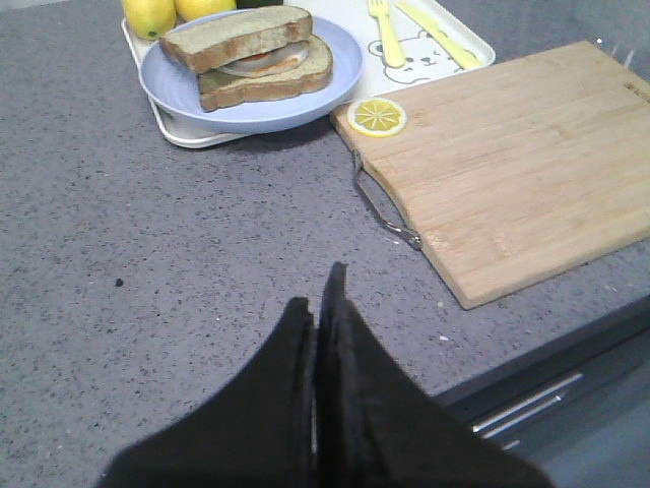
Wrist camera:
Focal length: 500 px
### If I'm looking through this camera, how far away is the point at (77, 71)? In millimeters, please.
551mm.

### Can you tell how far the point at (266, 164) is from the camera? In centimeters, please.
46.1cm.

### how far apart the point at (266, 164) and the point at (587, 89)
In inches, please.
13.3in.

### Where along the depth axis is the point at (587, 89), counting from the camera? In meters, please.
0.516m.

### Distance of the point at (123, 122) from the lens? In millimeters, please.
497mm.

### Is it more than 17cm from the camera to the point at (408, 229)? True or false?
True.

